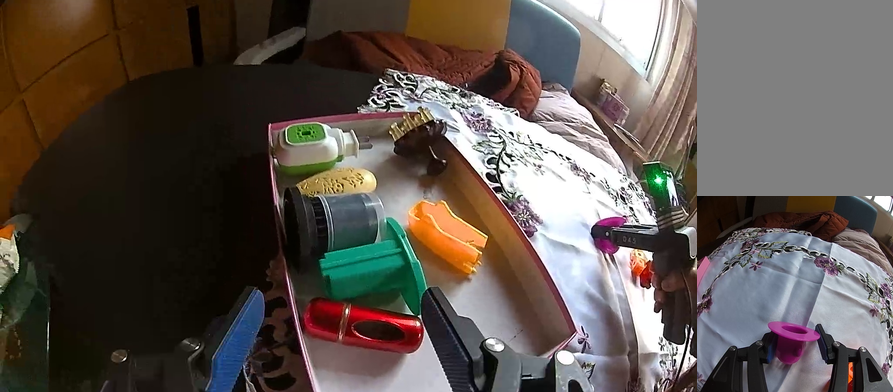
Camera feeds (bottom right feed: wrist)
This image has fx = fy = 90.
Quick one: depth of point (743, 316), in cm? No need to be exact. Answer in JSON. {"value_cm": 12}
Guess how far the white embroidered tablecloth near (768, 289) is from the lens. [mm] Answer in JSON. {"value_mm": 147}
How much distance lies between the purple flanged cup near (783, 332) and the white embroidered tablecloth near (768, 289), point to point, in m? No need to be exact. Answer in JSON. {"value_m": 0.09}
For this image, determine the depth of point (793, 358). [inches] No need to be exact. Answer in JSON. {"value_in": 3}
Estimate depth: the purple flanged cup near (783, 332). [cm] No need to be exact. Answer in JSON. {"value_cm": 8}
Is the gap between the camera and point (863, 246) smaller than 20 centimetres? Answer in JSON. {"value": false}
